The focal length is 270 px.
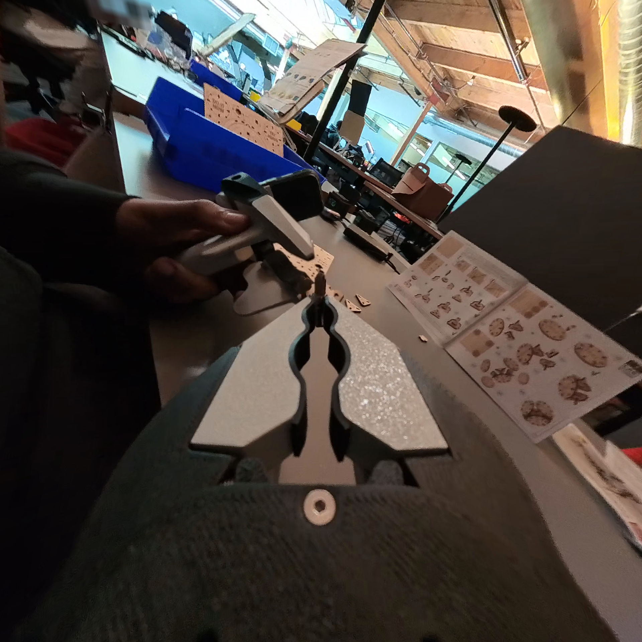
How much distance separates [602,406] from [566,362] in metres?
1.75

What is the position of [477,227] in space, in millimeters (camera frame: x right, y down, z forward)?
(308, -185, 530)

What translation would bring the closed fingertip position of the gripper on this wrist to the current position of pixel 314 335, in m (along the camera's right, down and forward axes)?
(-0.008, 0.032, 0.157)

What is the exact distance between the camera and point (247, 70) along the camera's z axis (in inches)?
181.50

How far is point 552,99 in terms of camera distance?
3447 mm

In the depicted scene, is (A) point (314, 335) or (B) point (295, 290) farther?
(A) point (314, 335)

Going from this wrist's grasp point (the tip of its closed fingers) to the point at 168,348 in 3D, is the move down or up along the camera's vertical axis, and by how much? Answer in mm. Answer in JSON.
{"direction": "down", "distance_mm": 35}

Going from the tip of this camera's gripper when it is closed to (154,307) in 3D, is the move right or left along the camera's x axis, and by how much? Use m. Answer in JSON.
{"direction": "left", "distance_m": 0.135}

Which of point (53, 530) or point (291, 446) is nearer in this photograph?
point (291, 446)

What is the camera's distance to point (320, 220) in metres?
0.71

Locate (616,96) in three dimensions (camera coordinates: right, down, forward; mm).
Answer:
(3303, -2504, 3008)

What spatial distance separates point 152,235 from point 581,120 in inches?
221.04

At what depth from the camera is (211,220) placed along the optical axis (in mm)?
180

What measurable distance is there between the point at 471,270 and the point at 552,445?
30.3 cm

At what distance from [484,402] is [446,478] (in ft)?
1.35

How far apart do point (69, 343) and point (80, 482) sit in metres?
0.08

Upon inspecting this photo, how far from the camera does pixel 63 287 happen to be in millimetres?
190

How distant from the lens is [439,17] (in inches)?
173.96

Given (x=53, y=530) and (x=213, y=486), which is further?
(x=53, y=530)

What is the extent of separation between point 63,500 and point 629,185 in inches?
29.03

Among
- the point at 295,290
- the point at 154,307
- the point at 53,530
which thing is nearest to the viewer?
the point at 53,530

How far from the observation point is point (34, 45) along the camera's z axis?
1.40 m

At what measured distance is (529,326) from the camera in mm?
420

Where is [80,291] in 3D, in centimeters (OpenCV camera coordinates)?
(-17.1, -2.1, 19.2)

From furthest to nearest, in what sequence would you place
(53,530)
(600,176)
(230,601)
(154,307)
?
1. (600,176)
2. (154,307)
3. (53,530)
4. (230,601)

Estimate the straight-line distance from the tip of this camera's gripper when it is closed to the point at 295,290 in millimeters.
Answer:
49

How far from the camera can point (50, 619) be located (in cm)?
4.1
